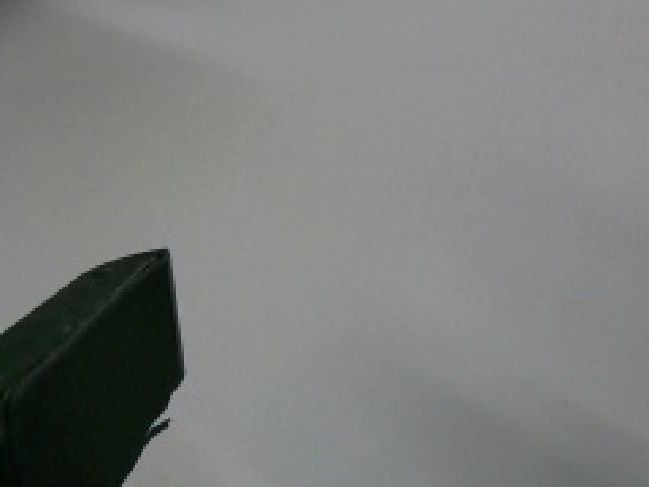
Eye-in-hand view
pixel (469, 474) camera range ... 12.6 centimeters.
camera range to pixel (539, 182) ... 17.6 centimeters.
d(pixel (539, 182), pixel (469, 474)) ... 9.3 centimeters.
pixel (509, 77) to pixel (450, 334) straight line ... 11.4 centimeters.
viewer distance to pixel (104, 55) ... 30.9 centimeters.
